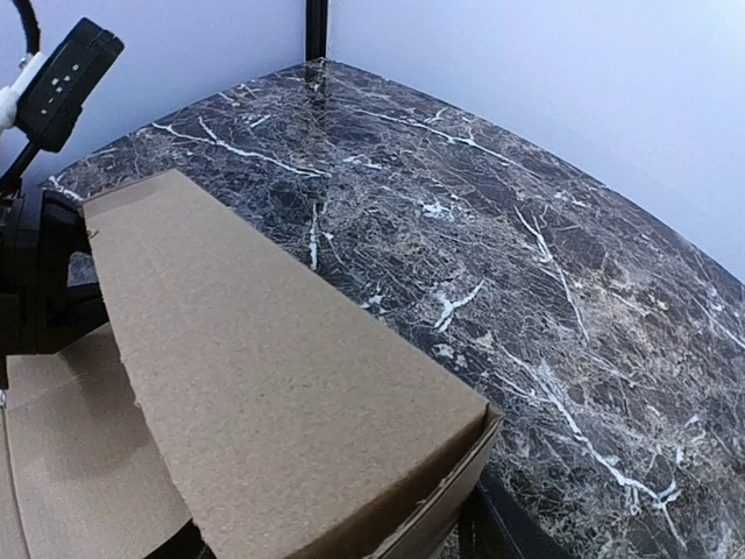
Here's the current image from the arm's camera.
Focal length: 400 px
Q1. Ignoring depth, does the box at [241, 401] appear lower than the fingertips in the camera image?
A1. no

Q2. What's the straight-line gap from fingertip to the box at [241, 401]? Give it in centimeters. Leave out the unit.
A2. 5.0

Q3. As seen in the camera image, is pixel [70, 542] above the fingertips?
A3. no

